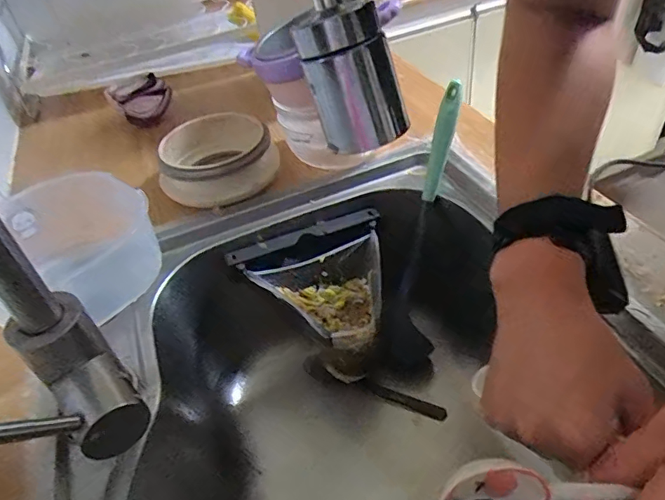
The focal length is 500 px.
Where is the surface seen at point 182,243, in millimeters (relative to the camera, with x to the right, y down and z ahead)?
(-146, -7, 489)

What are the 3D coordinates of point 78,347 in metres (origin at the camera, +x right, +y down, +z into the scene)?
(-0.156, 0.060, 0.309)

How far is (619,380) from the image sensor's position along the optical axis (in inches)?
11.11

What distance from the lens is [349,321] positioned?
0.509 meters

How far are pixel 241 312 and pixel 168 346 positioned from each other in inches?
3.56

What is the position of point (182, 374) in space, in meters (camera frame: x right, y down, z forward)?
(-0.156, 0.129, 0.521)

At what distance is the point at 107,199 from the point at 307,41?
0.422 metres

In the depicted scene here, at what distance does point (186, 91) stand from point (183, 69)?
3.8cm

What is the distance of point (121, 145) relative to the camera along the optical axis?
772mm

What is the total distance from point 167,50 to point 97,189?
13.50 inches

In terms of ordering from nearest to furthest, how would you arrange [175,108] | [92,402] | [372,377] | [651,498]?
[651,498]
[92,402]
[372,377]
[175,108]

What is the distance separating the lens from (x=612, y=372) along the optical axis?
0.932 ft

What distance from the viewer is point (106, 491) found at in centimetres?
32.2

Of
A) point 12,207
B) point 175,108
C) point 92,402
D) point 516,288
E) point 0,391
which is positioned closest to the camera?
point 92,402

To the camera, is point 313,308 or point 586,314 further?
point 313,308

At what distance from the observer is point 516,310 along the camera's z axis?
0.335 metres

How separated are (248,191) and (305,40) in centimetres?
38.2

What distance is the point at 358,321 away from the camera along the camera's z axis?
0.513m

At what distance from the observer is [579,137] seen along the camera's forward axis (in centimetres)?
35.3

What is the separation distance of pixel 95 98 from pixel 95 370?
22.94 inches

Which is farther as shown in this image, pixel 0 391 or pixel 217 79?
pixel 217 79

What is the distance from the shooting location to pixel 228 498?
0.482 meters

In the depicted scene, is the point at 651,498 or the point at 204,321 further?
the point at 204,321
